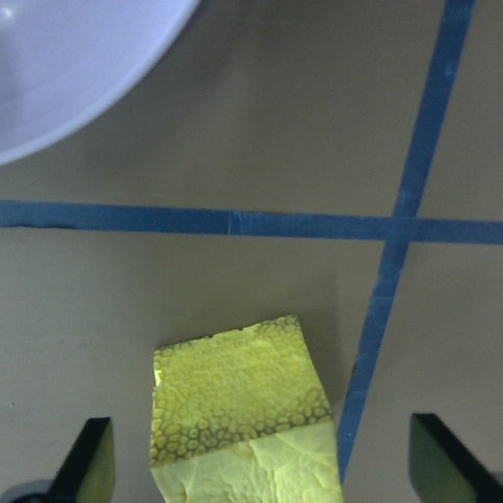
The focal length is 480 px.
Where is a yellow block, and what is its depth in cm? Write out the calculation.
Pixel: (243, 434)
Edge pixels: (152, 427), (329, 407)
Span in the image = √((329 - 152)² + (427 - 407)²) = 178 px
Real span ≈ 5.8 cm
Distance from the camera = focal length · real span / span in the image = 480 · 5.8 / 178 = 15.6 cm
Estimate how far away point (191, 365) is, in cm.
18.4
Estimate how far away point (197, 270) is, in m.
0.185
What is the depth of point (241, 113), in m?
0.161
